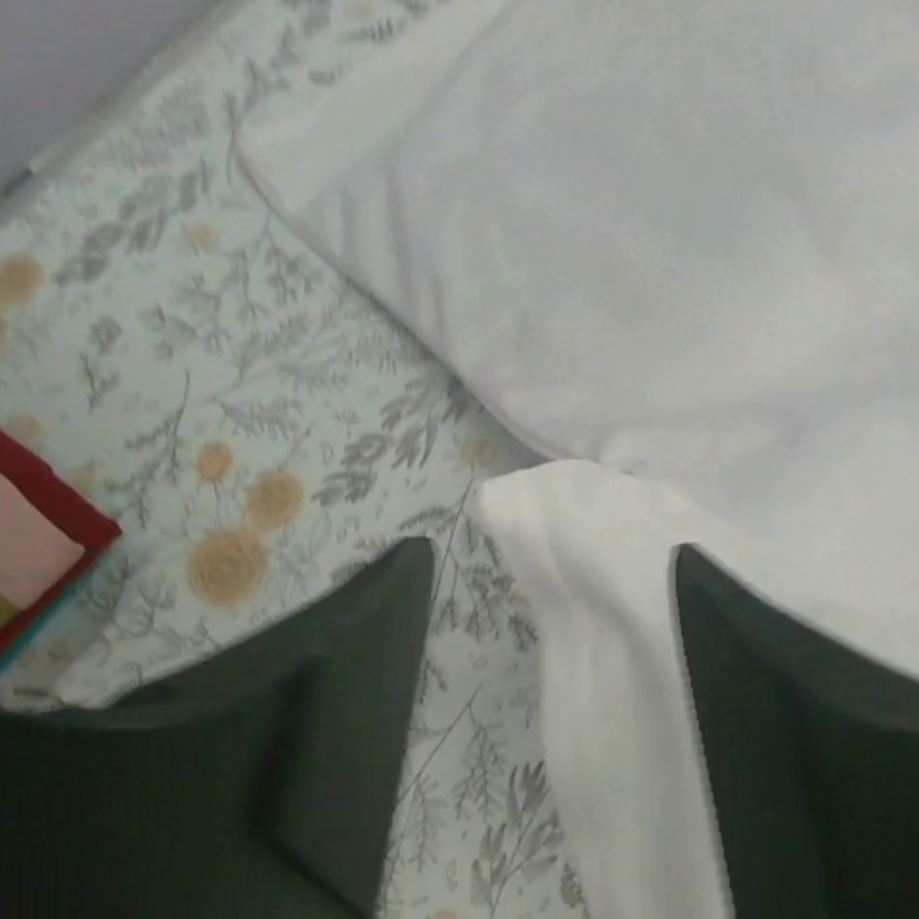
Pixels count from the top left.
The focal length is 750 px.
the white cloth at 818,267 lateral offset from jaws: 110 mm right
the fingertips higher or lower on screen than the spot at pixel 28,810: higher
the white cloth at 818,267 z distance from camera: 311 mm
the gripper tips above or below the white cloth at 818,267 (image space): below
